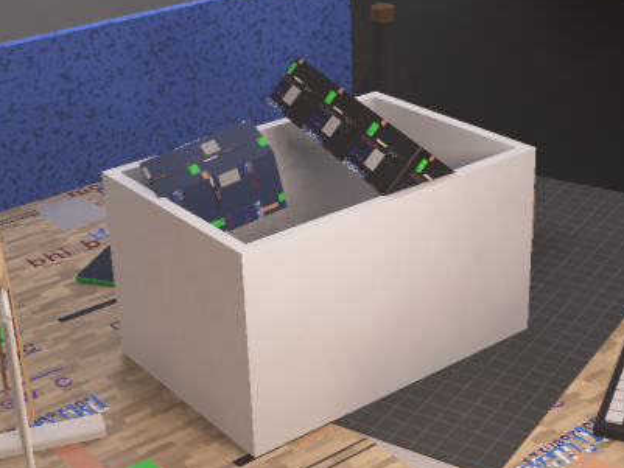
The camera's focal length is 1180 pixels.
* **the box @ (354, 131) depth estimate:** 1.20 m
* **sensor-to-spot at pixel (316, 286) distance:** 1.12 m
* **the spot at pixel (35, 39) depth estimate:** 1.64 m
